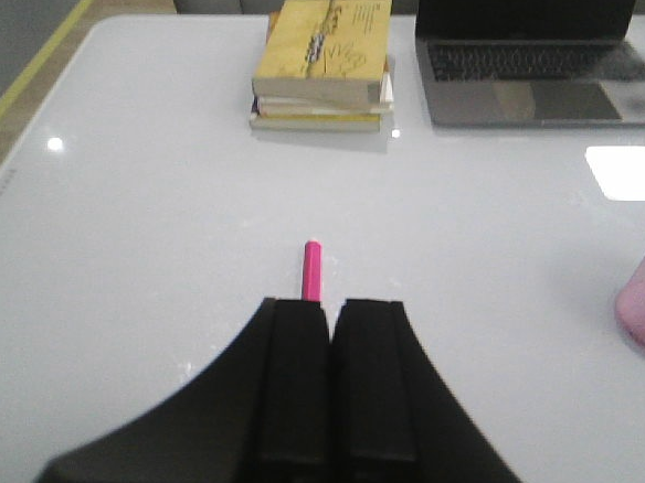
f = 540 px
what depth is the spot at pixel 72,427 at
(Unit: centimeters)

Approximately 39.6 cm.

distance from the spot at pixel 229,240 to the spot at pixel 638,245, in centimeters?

Roughly 38.1 cm.

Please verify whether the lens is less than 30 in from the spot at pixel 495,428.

Yes

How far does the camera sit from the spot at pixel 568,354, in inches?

About 16.9 in from the camera.

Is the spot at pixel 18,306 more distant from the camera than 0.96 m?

No

